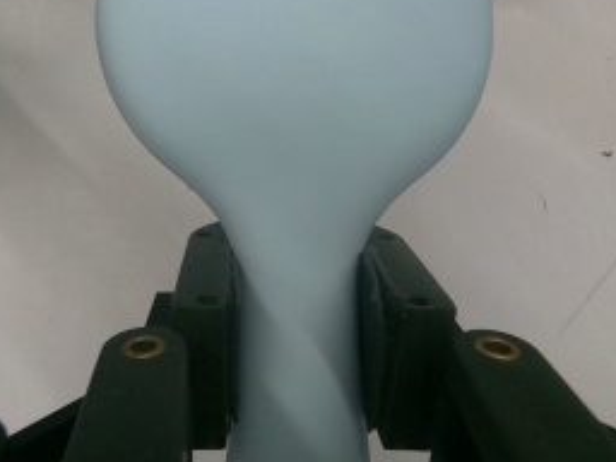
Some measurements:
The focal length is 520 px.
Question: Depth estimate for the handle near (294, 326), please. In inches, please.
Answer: Approximately 3.3 inches.

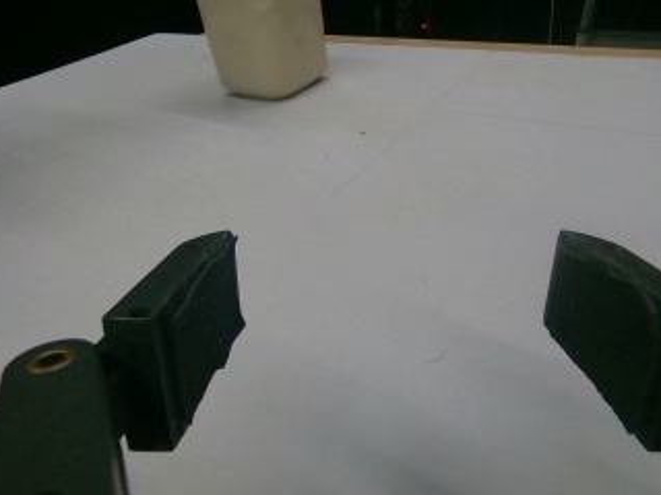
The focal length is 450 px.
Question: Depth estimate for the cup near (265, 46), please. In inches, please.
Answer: Approximately 14.0 inches.

